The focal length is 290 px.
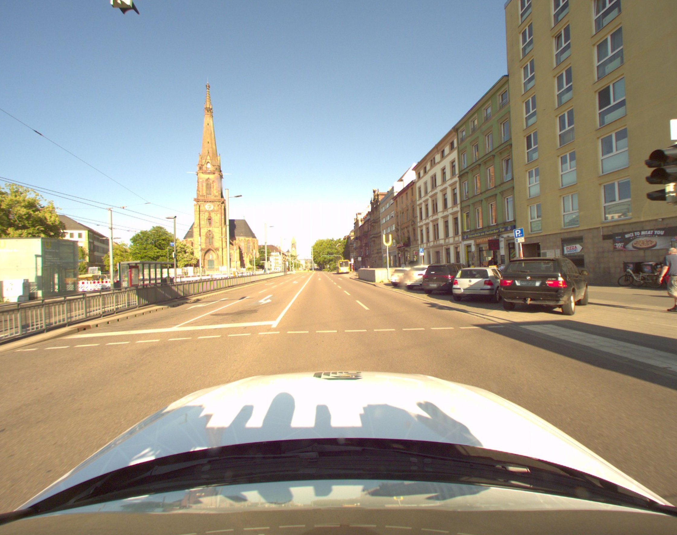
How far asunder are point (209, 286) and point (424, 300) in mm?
15358

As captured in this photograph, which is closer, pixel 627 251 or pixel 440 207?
pixel 627 251

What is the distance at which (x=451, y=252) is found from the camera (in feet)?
119

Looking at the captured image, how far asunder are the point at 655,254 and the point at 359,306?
50.2 feet

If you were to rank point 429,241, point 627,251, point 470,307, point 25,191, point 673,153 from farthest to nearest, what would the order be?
point 25,191
point 429,241
point 627,251
point 470,307
point 673,153

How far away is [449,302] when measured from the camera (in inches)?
473

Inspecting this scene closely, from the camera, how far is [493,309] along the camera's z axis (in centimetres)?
1000

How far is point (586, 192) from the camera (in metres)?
18.0

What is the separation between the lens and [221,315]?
34.2 ft

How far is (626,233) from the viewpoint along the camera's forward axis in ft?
52.1

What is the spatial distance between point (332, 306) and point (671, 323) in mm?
9406

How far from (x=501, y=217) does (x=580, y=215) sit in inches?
320

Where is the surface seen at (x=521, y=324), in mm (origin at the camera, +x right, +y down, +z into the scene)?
(4626, 1410, 7517)

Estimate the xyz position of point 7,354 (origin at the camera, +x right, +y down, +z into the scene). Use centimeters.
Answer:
(-718, 187, 627)

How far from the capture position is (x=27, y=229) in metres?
60.0

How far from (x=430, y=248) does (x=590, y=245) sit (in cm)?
2490

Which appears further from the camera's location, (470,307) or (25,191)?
(25,191)

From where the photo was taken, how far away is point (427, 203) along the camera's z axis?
4358cm

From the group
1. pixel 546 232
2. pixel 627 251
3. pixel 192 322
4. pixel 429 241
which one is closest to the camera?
pixel 192 322

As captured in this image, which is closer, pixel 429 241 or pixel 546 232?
pixel 546 232

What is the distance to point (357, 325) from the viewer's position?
25.2 feet

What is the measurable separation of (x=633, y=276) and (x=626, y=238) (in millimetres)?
2222

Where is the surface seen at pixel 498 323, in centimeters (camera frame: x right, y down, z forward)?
(409, 142, 761)
